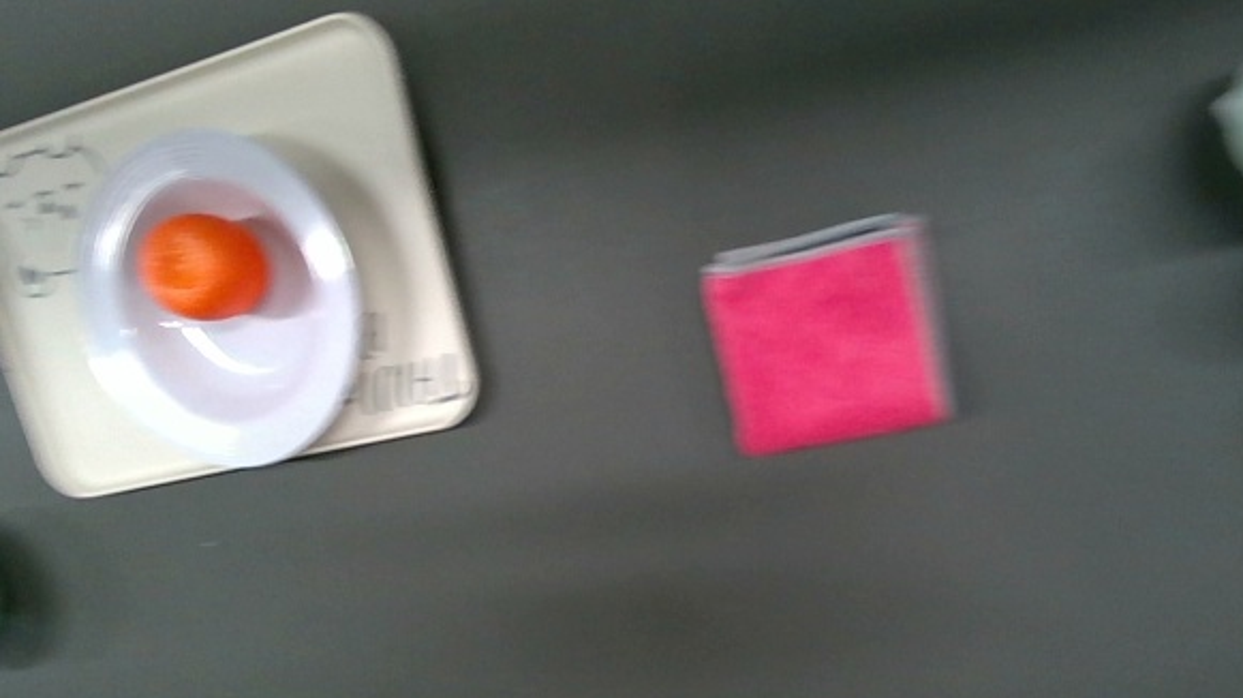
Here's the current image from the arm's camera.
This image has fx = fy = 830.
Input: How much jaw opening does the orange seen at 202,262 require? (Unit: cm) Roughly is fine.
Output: About 8 cm.
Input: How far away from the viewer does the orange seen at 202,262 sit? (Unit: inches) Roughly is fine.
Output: About 20 in.
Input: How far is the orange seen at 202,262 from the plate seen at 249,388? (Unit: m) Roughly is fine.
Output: About 0.11 m.
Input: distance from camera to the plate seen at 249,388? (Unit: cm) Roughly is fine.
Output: About 59 cm.
